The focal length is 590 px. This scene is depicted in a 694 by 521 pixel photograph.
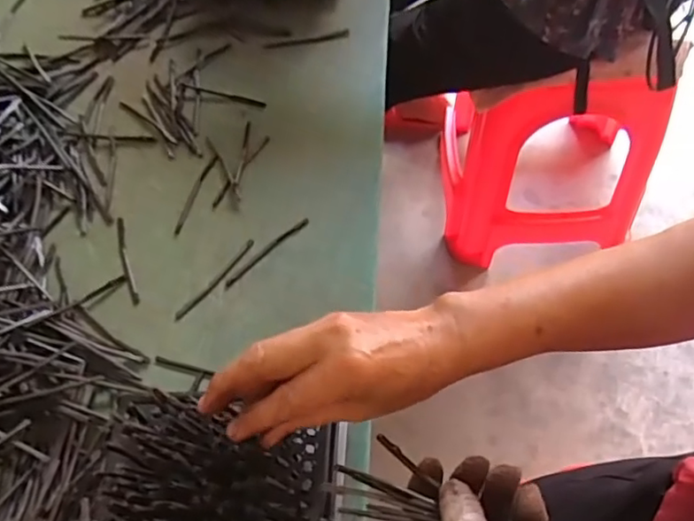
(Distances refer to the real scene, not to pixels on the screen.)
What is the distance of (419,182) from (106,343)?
927mm

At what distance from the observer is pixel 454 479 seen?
33.4 cm

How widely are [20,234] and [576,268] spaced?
494 millimetres

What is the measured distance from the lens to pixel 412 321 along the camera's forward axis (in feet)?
1.12

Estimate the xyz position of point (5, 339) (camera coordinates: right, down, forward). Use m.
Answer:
(-0.275, 0.070, 0.524)

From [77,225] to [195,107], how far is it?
17.4cm

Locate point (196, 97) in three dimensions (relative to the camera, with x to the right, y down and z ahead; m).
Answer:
(-0.153, -0.168, 0.683)

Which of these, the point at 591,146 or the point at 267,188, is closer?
the point at 267,188

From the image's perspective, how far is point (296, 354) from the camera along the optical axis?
31.4cm

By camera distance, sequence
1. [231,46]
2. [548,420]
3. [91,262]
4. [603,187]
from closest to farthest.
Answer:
[91,262] → [231,46] → [548,420] → [603,187]

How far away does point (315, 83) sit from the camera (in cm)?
66.8

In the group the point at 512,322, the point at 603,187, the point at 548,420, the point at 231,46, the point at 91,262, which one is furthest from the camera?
the point at 603,187

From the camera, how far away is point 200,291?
0.55 metres

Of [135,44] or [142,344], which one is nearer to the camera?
[142,344]

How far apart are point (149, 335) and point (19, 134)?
0.27 meters

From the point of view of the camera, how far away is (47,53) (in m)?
0.74

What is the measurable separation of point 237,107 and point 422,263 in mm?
678

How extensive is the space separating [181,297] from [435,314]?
278 mm

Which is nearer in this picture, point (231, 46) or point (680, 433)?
point (231, 46)

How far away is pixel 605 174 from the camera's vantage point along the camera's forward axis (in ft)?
4.45

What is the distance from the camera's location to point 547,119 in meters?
0.96

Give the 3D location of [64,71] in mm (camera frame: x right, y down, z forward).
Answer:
(-300, -199, 723)

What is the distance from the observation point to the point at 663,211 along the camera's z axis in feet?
4.33
